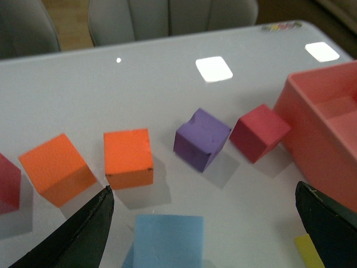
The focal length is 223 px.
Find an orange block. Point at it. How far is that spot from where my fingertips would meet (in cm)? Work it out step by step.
Where the fingertips would meet: pixel (197, 184), depth ~ 10.2 cm
Orange block: pixel (129, 158), depth ~ 27.9 cm
Forward = object depth - fingertip depth = 27.9 - 10.2 = 17.7 cm
Right of the fingertips ~ -7.1 cm
Down from the fingertips ~ 0.6 cm
Distance = sqrt(forward**2 + right**2 + down**2) = sqrt(17.7**2 + (-7.1)**2 + 0.6**2) = 19.1 cm
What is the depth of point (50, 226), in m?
0.286
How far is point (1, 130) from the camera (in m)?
0.351
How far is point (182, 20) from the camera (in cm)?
68.9
